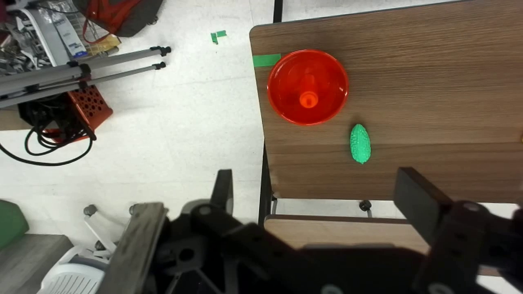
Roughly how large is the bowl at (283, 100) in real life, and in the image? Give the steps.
Physical size ≈ 15.9 cm
Edges: (267, 87), (348, 87)
Size in pixels = 348 - 267 = 81 px
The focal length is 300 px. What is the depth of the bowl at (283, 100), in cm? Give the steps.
Distance = focal length · physical size / size in pixels = 300 · 15.9 / 81 = 58.9 cm
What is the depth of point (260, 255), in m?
0.083
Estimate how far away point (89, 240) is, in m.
2.434
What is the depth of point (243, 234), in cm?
9.3
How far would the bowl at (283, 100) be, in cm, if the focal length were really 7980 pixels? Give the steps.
Distance = focal length · physical size / size in pixels = 7980 · 15.9 / 81 = 1566.4 cm
